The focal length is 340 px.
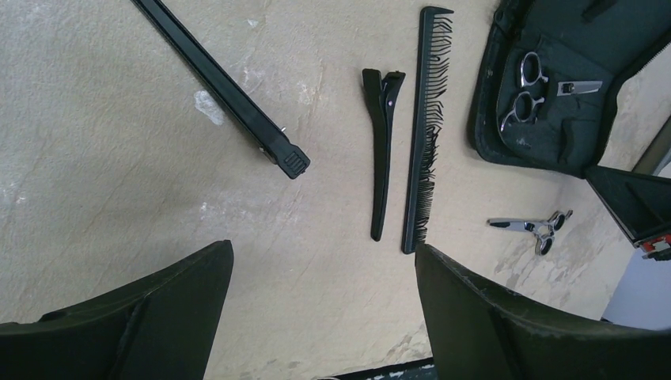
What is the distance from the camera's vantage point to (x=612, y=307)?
2.152 ft

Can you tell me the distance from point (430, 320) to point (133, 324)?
0.309 feet

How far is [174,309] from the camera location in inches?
3.73

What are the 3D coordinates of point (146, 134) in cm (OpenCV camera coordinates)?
(-8.6, -2.6, 14.9)

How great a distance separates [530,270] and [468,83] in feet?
0.89

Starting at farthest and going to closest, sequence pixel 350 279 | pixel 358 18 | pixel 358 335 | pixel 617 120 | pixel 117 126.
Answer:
1. pixel 617 120
2. pixel 358 335
3. pixel 350 279
4. pixel 358 18
5. pixel 117 126

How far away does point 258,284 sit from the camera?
20.6 cm

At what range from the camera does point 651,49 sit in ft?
1.07

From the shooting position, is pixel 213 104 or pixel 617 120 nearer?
pixel 213 104

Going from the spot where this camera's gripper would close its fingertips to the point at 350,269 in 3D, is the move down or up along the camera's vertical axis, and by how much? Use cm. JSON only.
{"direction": "down", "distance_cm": 3.1}

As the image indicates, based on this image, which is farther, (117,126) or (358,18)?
(358,18)

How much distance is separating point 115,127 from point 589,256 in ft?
1.96

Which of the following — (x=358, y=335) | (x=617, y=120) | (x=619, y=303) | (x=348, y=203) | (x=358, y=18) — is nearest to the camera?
(x=358, y=18)

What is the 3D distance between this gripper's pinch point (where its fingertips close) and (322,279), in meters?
0.09

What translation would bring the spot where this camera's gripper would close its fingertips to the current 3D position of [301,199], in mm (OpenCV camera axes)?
(-15, -21, 54)

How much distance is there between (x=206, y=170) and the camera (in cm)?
16.8

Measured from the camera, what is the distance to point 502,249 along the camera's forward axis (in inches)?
13.82

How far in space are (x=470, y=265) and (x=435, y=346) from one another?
23.2 centimetres

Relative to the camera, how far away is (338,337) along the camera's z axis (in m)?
0.26

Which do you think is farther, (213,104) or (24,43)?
(213,104)

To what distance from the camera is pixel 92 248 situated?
0.498 feet

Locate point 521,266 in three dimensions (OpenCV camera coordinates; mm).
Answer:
(207, 84, 388)

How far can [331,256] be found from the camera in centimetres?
23.0

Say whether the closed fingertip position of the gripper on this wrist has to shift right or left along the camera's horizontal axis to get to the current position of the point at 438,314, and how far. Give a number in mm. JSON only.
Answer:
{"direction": "right", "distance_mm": 41}

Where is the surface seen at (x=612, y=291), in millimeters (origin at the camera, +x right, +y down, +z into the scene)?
(503, 183, 623)

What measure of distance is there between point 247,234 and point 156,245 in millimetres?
46

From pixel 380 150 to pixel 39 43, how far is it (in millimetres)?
166
